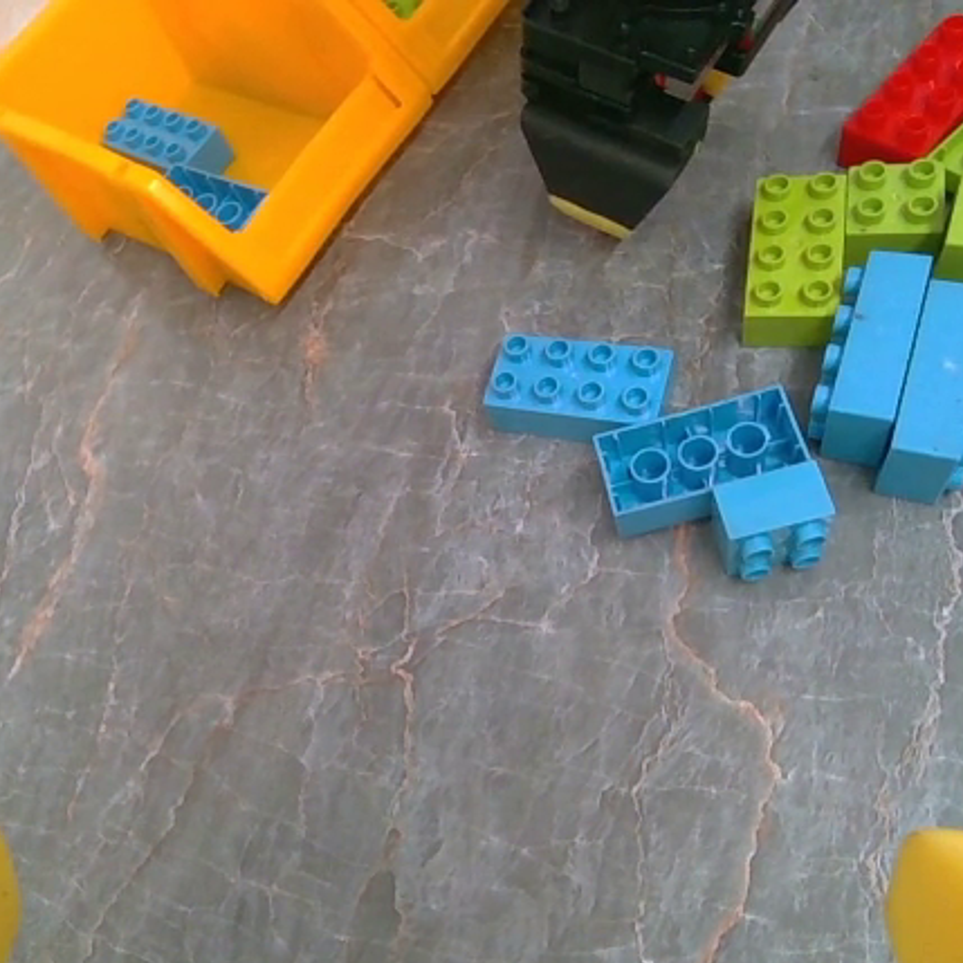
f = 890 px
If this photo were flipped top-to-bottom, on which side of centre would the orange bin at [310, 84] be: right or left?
Left
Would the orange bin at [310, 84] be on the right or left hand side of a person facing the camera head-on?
Right
